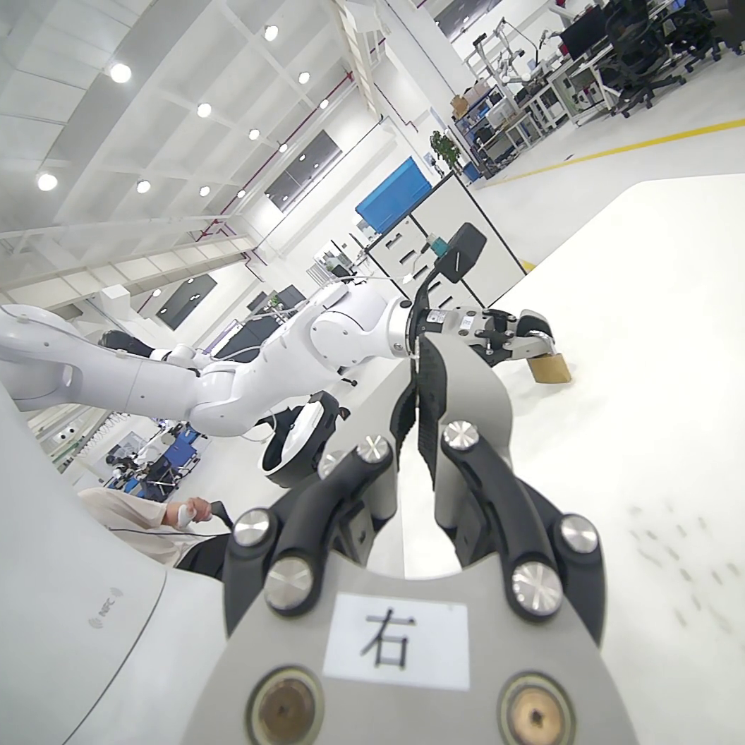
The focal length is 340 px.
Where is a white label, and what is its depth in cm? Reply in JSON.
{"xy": [379, 640], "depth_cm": 5.0}
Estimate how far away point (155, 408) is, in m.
0.51
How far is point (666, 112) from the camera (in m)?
2.81
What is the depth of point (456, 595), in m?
0.06
